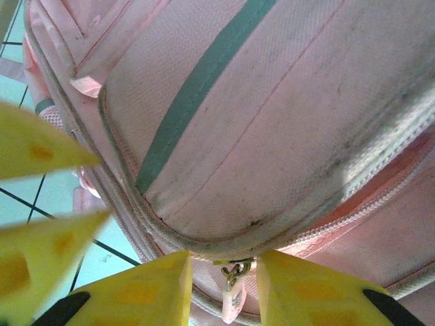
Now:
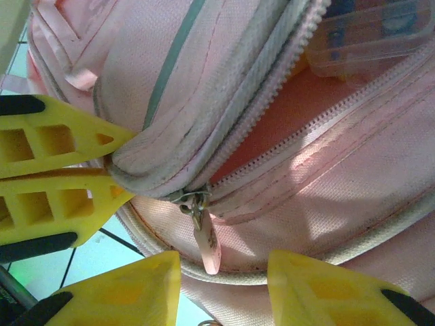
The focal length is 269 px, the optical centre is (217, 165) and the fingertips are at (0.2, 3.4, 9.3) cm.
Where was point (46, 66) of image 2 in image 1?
[47, 62]
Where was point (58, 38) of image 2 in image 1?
[60, 31]
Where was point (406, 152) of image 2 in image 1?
out of view
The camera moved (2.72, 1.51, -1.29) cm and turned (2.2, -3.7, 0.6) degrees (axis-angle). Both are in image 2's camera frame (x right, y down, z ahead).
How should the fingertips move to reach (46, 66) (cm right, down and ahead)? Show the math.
Match in image 1: (47, 62)
Lens distortion: small
Without the rotation = (47, 62) rotated by (-2.2, 3.7, -0.6) degrees = (71, 79)
Parallax in x = 71 - 46 = 25 px
Pixels from centre = 71 - 217 = -146 px
Depth = (focal length * move right - pixels from centre * move ahead) / parallax = (269 * 2.72 - (-146) * (-1.29)) / 25 = (731.68 - 188.34) / 25 = 543.34 / 25 = 21.7 cm
Right of the camera ~ -13.9 cm
Down from the camera ~ -8.2 cm
Offset = (right, down, depth) - fingertips = (-13.9, -8.2, 21.7) - (0.2, 3.4, 9.3) = (-14.1, -11.6, 12.4) cm
Between the fingers? no
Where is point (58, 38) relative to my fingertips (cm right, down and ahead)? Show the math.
Match in image 1: (60, 31)
Lens distortion: small
Without the rotation = (60, 31) rotated by (-2.2, 3.7, -0.6) degrees = (84, 49)
Parallax in x = 84 - 58 = 26 px
Pixels from centre = 84 - 217 = -133 px
Depth = (focal length * move right - pixels from centre * move ahead) / parallax = (269 * 2.72 - (-133) * (-1.29)) / 26 = (731.68 - 171.57) / 26 = 560.11 / 26 = 21.5 cm
Right of the camera ~ -12.8 cm
Down from the camera ~ -10.3 cm
Offset = (right, down, depth) - fingertips = (-12.8, -10.3, 21.5) - (0.2, 3.4, 9.3) = (-13.0, -13.7, 12.2) cm
Between the fingers? no
